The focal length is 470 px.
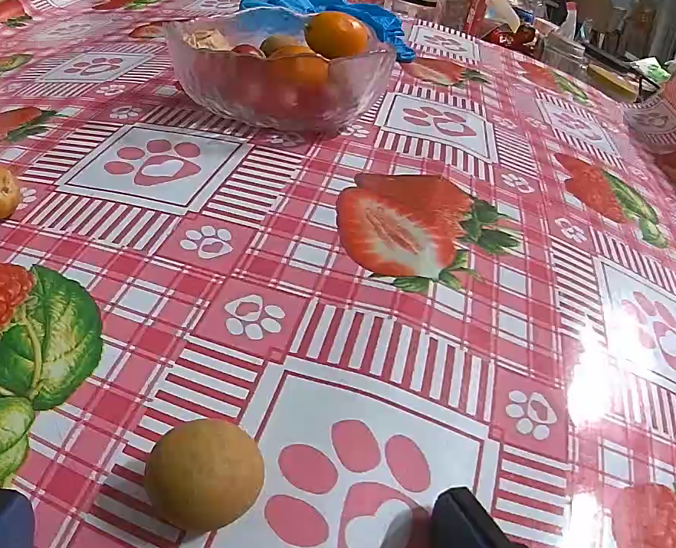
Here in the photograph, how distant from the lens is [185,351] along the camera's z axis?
136 millimetres

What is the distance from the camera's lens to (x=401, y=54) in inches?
15.12

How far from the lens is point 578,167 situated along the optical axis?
0.300 metres

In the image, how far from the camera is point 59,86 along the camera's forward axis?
28.1 cm

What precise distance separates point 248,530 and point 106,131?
22.3cm

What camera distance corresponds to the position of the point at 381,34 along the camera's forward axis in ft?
1.333

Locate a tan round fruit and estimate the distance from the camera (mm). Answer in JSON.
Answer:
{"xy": [205, 476], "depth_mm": 87}

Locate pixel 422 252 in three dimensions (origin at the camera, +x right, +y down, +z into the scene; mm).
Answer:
(34, -9, 189)

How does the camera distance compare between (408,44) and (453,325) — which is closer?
(453,325)

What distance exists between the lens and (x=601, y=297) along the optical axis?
198 millimetres

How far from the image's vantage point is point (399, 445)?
0.126m

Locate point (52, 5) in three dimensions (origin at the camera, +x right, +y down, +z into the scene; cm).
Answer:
(-34.5, -38.7, 47.6)

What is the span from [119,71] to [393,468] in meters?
0.324

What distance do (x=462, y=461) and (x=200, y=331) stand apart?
0.090 meters

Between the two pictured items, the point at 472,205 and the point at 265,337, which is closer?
the point at 265,337

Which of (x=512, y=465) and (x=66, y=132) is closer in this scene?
(x=512, y=465)

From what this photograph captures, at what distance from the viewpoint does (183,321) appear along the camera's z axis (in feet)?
0.474

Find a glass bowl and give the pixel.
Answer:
(362, 88)
